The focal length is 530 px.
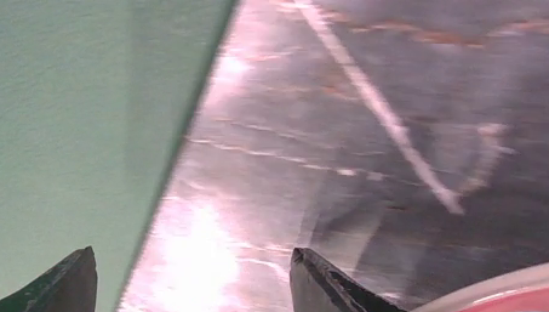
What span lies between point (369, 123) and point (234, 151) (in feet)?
0.126

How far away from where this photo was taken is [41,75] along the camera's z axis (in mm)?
158

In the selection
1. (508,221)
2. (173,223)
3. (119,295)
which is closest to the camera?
(508,221)

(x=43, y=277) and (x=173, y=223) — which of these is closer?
(x=43, y=277)

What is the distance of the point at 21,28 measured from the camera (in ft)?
0.496

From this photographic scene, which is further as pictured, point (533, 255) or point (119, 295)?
point (119, 295)

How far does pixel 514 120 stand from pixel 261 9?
60 mm

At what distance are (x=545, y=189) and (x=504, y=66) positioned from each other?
30 mm

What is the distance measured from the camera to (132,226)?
0.180 meters

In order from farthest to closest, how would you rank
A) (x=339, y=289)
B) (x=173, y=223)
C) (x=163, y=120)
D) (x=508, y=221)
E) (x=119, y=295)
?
1. (x=119, y=295)
2. (x=173, y=223)
3. (x=163, y=120)
4. (x=508, y=221)
5. (x=339, y=289)

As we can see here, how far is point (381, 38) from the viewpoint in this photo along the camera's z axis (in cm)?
11.9

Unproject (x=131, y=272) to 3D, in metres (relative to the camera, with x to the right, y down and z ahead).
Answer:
(-0.055, 0.045, 0.195)

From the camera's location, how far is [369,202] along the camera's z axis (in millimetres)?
141

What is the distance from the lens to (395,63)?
0.395 ft

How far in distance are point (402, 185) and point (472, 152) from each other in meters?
0.018

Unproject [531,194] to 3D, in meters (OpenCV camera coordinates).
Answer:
(0.056, 0.009, 0.125)

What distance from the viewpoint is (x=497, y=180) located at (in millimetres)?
126

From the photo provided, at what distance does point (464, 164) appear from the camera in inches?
5.00

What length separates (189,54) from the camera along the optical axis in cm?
13.6

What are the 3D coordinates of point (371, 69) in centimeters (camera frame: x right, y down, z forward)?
(2.1, -1.9, 12.3)

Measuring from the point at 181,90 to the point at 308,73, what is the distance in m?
0.036

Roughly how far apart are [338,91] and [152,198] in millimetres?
74

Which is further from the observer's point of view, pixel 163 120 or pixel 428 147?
pixel 163 120
